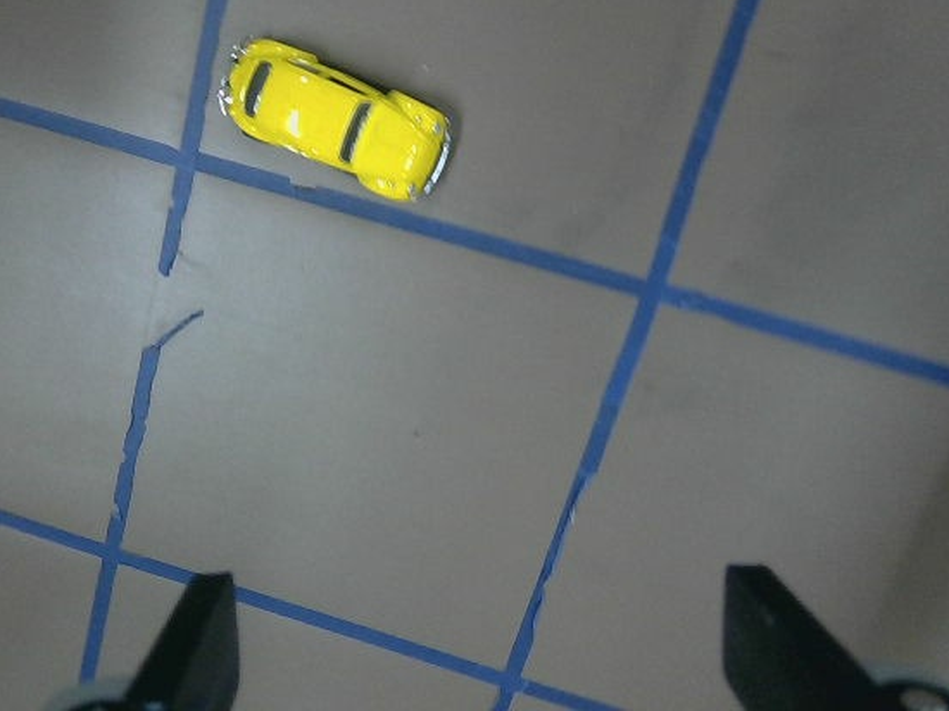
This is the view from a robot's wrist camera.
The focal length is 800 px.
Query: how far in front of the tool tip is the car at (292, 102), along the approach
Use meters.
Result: ~0.222 meters
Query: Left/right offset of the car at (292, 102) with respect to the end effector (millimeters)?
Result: 70 millimeters to the left
